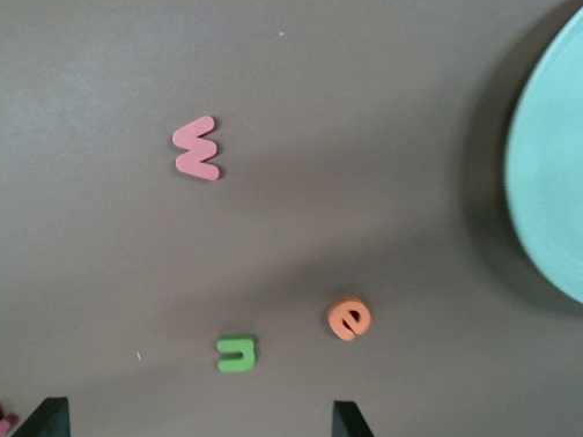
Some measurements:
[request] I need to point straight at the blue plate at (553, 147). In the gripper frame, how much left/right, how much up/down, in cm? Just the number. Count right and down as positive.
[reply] (19.4, -10.6)
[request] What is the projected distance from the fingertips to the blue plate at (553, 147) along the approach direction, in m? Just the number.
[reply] 0.100
